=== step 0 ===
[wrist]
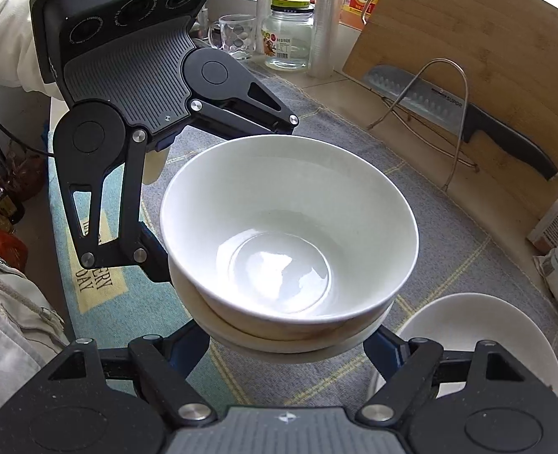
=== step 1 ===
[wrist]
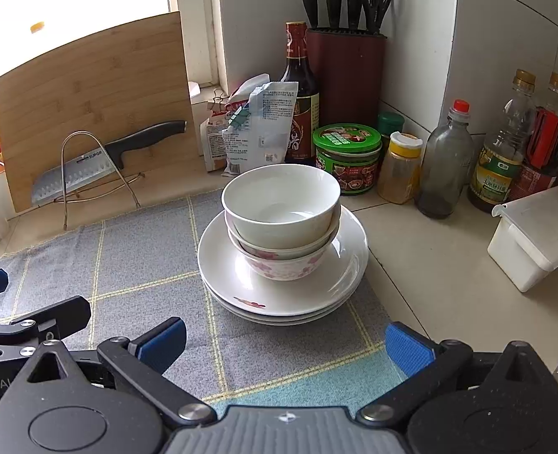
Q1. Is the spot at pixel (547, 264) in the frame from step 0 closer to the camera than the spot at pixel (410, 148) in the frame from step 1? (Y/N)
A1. Y

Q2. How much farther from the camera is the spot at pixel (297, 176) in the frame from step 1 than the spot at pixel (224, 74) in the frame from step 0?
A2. 142 millimeters

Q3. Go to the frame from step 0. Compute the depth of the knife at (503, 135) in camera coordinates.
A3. approximately 269 millimeters

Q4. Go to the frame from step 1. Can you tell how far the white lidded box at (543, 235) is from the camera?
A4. approximately 280 millimeters

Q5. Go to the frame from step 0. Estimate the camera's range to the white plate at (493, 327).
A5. approximately 205 millimeters

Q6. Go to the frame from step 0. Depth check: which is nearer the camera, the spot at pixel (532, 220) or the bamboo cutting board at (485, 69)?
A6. the bamboo cutting board at (485, 69)

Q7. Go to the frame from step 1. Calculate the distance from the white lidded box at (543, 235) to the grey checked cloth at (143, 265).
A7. approximately 512 millimeters

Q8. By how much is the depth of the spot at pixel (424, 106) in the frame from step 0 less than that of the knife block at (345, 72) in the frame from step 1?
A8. 93 millimeters

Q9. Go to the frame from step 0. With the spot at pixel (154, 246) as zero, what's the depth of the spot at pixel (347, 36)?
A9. approximately 360 millimeters

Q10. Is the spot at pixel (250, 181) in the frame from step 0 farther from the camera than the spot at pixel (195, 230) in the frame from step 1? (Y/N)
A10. N

